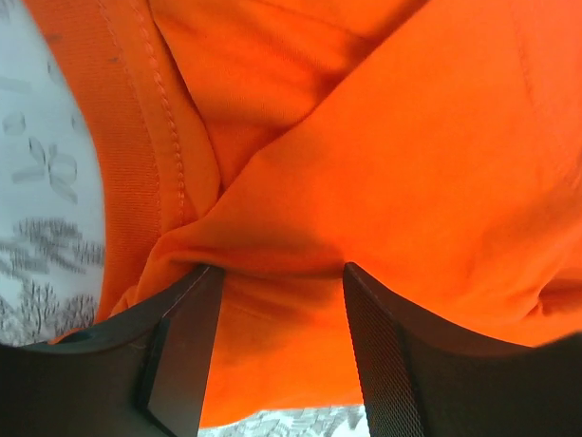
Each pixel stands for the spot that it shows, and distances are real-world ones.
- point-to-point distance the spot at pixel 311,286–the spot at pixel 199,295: 2 inches
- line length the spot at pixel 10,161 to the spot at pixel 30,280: 2 inches
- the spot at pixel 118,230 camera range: 5 inches
